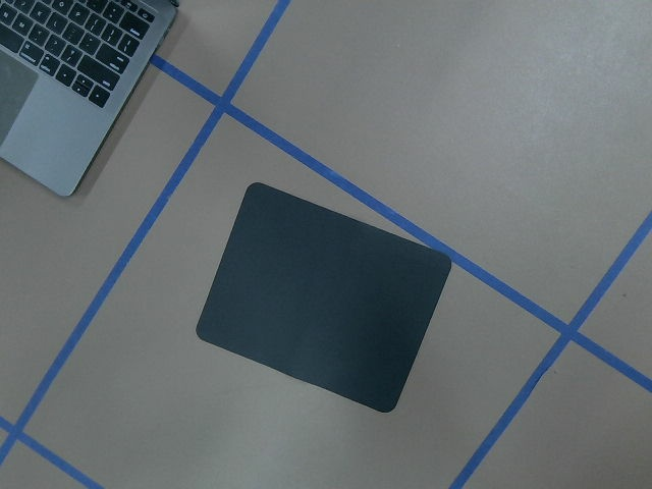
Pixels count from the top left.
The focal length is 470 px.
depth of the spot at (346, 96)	44.3 cm
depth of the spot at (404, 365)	45.3 cm
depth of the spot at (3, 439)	48.2 cm
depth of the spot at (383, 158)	44.4 cm
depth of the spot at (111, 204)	46.2 cm
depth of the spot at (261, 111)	44.9 cm
